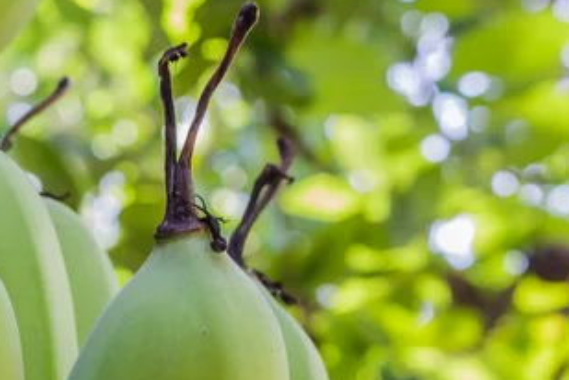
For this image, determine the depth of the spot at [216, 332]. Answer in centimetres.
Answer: It's about 35.8 cm away.
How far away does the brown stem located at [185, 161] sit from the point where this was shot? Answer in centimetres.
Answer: Somewhere near 37.6 cm.
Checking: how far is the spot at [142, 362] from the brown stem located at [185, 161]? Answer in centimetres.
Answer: Best guess: 4.9 cm.
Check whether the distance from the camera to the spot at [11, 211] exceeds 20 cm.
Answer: yes
